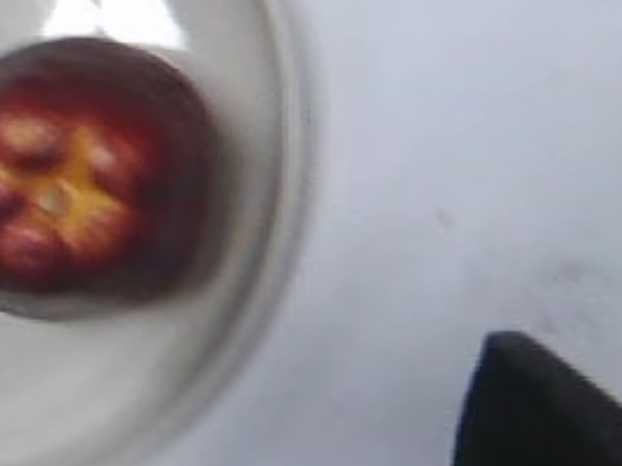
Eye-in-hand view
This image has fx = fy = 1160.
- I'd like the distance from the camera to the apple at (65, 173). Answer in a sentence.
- Its depth is about 25.2 cm.
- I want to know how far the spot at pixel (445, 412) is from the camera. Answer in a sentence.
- I'd say 30.4 cm.
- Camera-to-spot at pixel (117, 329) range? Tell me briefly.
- Depth: 29.6 cm.
